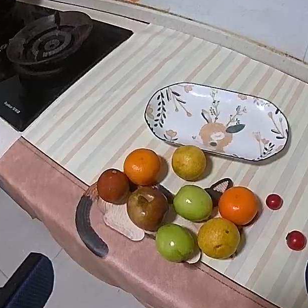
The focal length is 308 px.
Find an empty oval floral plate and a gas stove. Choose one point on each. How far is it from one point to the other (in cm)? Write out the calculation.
Empty oval floral plate: at (217, 121), depth ≈ 59.9 cm
Gas stove: at (37, 53), depth ≈ 72.5 cm
Offset in the image plane ≈ 50.4 cm
Depth offset = 72.5 - 59.9 = 12.6 cm
Straight-line distance = √(offset in the image plane² + depth offset²) = √(50.4² + 12.6²) = 52.0 cm
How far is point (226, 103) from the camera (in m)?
0.618
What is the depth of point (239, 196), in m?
0.470
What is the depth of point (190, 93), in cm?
62.9
